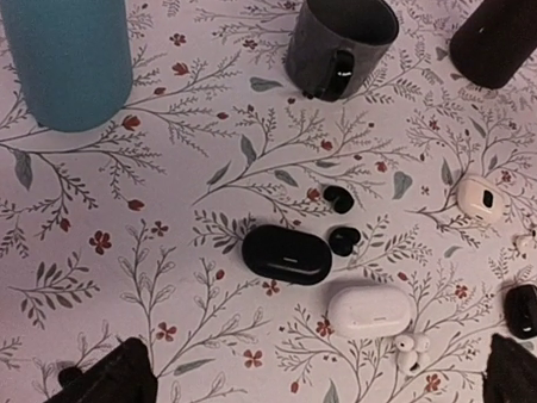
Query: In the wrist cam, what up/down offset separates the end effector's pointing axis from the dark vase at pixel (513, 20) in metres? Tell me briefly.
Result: 0.053 m up in the wrist view.
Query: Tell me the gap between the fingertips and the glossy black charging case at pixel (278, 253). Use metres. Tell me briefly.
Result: It measures 0.187 m.
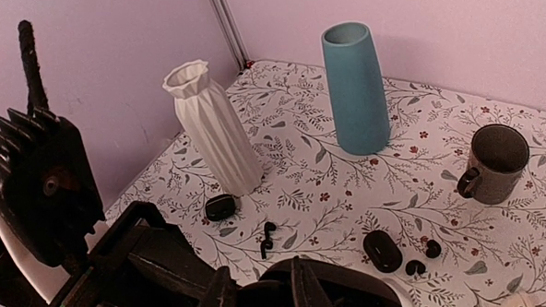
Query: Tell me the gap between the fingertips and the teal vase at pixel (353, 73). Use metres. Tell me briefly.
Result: It measures 0.374 m.
